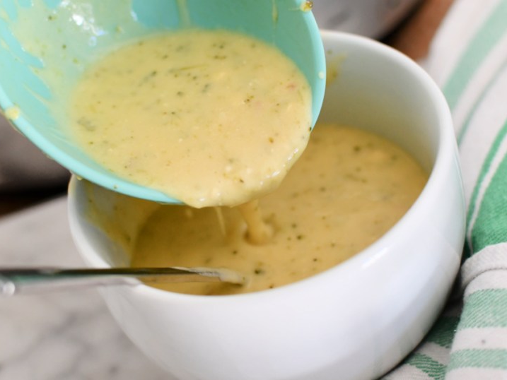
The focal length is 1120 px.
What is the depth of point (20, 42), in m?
0.44
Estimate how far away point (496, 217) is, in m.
0.44
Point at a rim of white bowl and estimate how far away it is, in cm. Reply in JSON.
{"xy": [360, 256], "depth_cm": 38.3}
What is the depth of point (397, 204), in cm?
46.4
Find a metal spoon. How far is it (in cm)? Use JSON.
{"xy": [90, 277], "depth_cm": 36.3}
